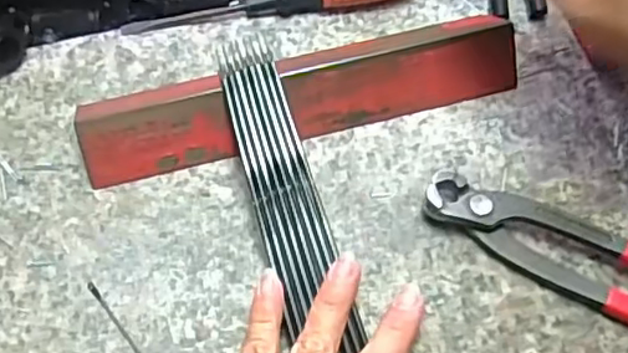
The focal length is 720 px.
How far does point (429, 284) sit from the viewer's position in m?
0.349

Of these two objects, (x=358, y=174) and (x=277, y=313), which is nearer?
(x=277, y=313)

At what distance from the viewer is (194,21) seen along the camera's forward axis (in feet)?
1.326

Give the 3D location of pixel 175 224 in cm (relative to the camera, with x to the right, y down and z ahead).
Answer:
(-6.9, 2.4, 35.3)

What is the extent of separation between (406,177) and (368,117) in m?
0.038

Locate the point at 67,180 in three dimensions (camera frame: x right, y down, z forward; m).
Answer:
(-0.126, 0.002, 0.360)

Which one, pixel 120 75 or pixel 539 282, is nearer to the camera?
pixel 539 282

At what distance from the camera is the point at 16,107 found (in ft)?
1.236

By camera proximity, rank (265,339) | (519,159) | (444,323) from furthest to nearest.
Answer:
(519,159), (444,323), (265,339)

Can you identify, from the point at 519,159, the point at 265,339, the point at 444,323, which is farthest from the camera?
the point at 519,159

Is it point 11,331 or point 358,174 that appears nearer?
point 11,331

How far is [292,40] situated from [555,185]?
0.523 ft

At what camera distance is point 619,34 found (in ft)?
0.936

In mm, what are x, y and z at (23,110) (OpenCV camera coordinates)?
(-156, -36, 376)

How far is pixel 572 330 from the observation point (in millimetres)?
344

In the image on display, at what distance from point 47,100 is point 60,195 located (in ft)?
0.191

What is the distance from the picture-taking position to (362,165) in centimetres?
37.4

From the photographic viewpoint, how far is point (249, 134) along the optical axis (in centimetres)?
34.8

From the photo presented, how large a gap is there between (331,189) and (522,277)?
102mm

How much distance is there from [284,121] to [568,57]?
0.170 meters

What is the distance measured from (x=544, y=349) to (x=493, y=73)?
14.5cm

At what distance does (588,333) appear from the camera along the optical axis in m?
0.344

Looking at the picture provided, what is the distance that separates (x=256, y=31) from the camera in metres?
0.405
